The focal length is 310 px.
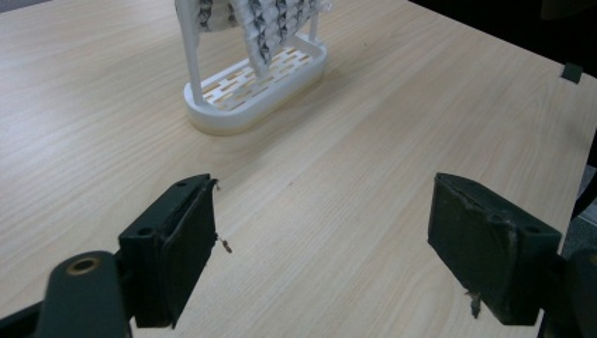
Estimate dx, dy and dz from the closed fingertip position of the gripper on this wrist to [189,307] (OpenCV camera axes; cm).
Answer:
(-7.4, 7.5, 6.7)

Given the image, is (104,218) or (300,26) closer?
(104,218)

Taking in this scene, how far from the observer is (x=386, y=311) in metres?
0.191

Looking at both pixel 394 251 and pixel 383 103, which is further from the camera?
pixel 383 103

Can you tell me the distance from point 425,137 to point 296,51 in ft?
0.554

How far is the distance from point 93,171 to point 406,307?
24.5 centimetres

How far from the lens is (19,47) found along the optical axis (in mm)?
318

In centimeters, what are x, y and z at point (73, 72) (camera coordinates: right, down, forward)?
(-22.4, -9.6, 30.2)

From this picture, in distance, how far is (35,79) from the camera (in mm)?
290

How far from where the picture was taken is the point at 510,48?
0.427m

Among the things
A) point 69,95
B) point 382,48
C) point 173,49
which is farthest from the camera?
point 382,48

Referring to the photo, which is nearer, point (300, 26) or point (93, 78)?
point (300, 26)

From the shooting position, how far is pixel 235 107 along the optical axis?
0.909ft

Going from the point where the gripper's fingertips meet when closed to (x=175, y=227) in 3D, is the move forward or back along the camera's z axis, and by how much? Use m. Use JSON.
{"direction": "back", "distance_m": 0.049}

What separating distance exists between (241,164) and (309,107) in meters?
0.097

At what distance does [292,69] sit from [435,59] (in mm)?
197

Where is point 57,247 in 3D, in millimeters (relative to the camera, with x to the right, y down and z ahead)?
(-155, 50, 194)

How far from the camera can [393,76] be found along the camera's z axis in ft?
1.163

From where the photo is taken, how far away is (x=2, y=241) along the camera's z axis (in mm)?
193

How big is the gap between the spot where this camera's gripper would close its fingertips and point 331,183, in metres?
0.137

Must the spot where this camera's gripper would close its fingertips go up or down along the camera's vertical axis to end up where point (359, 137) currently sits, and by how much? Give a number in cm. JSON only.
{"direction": "up", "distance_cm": 3.7}

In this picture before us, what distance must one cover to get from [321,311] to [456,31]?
0.442m

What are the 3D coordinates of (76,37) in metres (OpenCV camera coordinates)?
(-0.249, -0.148, 0.340)

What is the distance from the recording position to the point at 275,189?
0.788 feet

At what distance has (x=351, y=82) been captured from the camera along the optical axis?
33.9 centimetres

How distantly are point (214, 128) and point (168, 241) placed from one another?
0.211 meters

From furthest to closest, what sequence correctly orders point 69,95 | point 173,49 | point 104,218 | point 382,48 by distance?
point 382,48 > point 173,49 > point 69,95 > point 104,218
